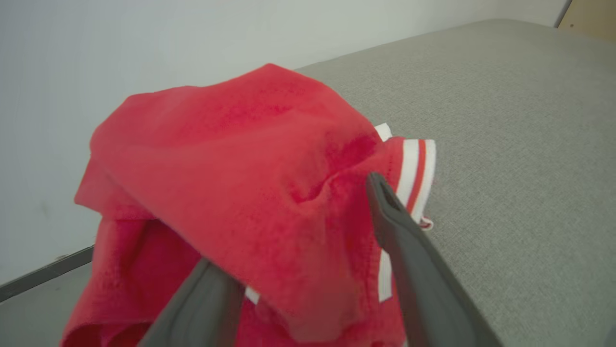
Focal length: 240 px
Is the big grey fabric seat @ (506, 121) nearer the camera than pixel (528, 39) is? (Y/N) Y.
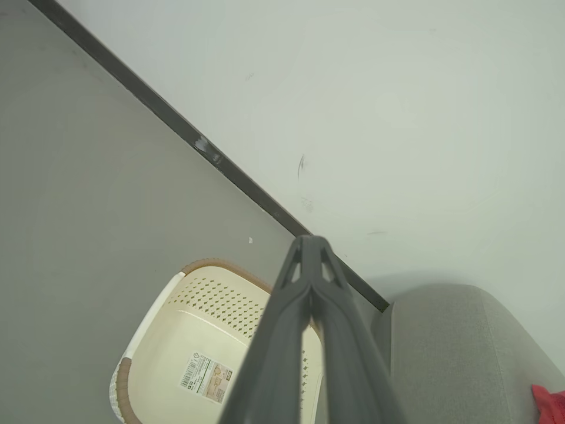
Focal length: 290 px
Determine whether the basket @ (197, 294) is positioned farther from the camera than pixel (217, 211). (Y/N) N.
